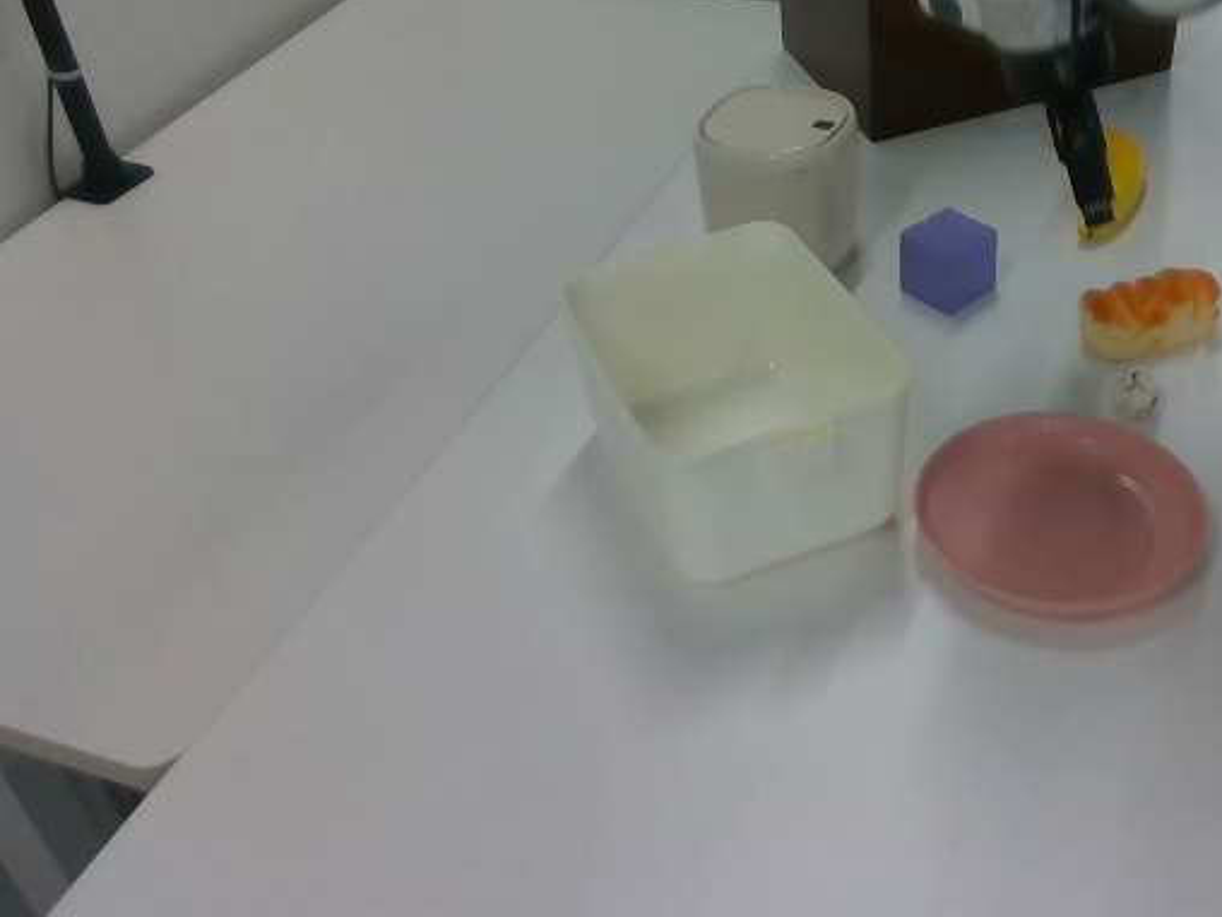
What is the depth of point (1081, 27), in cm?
96.2
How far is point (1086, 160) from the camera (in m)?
1.009
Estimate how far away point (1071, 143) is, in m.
1.005
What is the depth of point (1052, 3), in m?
0.942
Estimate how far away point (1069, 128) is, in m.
1.027
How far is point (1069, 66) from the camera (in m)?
0.989
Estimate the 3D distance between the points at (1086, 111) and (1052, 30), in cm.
8.3
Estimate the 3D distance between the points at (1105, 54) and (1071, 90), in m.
0.033
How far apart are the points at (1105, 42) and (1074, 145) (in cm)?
7.3
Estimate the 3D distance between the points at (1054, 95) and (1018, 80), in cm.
2.7
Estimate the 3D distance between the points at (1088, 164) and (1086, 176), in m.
0.009
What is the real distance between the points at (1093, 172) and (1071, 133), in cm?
3.4
